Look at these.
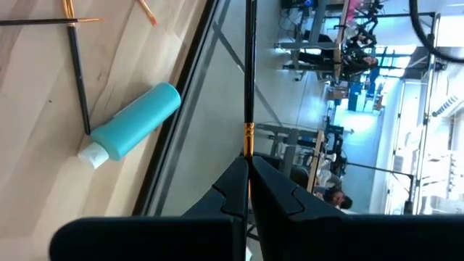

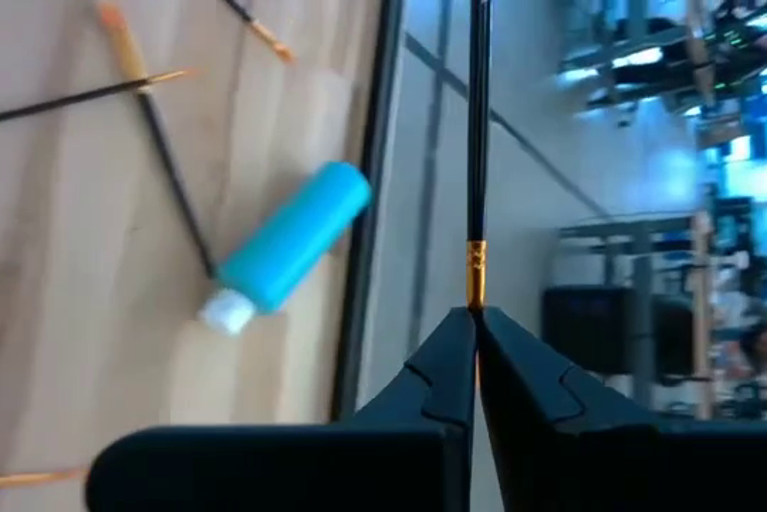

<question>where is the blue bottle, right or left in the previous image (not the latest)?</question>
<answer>left</answer>
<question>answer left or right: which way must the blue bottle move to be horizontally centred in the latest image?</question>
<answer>right</answer>
